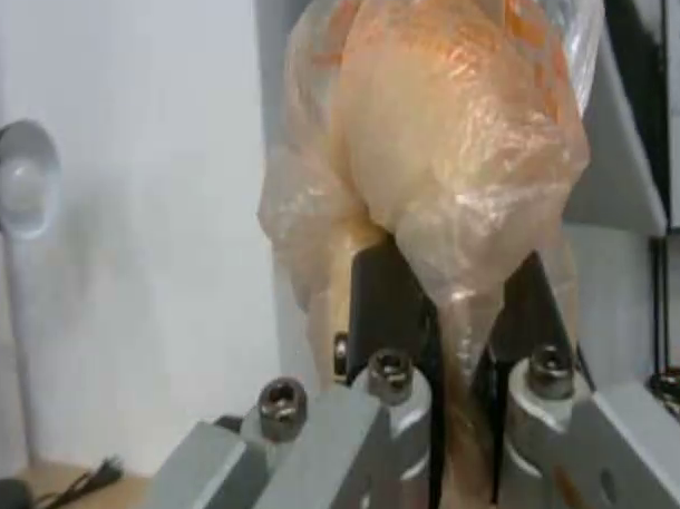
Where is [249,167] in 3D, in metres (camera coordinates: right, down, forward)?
(-0.129, -0.095, 0.797)

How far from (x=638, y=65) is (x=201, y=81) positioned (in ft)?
4.419

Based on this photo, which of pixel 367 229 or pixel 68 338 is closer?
pixel 367 229

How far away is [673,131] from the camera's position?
2276 millimetres

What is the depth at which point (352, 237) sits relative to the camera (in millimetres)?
135

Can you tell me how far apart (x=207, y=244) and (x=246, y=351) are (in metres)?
0.136

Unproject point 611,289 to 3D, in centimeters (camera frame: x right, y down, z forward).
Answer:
(136.6, 13.0, 260.1)

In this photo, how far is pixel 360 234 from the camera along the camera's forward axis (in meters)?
0.135

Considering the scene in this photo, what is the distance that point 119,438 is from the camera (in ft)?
3.176

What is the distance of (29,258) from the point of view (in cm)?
100.0

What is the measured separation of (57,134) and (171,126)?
23.3cm

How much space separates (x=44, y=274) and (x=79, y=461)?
260 millimetres

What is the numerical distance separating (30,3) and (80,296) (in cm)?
37.3

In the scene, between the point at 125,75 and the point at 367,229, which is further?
the point at 125,75

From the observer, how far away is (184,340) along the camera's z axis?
2.906ft

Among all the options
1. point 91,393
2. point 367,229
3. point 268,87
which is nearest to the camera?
point 367,229

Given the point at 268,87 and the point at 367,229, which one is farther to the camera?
the point at 268,87

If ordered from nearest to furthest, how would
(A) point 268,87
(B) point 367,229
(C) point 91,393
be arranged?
(B) point 367,229, (A) point 268,87, (C) point 91,393

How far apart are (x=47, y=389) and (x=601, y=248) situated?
95.54 inches

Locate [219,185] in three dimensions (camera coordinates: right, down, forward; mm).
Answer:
(-178, -78, 822)

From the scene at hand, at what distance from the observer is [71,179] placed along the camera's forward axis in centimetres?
93.6

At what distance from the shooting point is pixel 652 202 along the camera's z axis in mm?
1428

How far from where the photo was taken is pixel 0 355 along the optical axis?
100.6 centimetres
